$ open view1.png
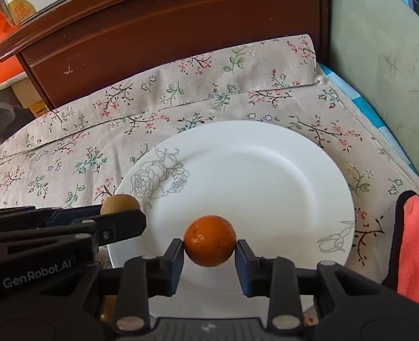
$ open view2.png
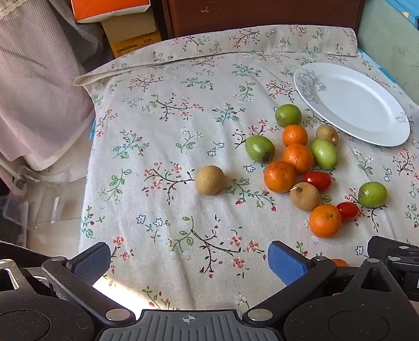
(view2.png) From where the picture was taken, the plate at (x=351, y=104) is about 31.6 cm away.
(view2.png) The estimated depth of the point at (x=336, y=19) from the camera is 41.5 cm.
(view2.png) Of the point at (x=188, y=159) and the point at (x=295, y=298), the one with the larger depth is the point at (x=188, y=159).
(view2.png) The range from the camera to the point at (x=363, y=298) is 5.6 cm.
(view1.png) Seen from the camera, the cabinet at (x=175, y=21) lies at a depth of 29.8 cm.
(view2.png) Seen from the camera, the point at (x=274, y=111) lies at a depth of 30.8 cm.
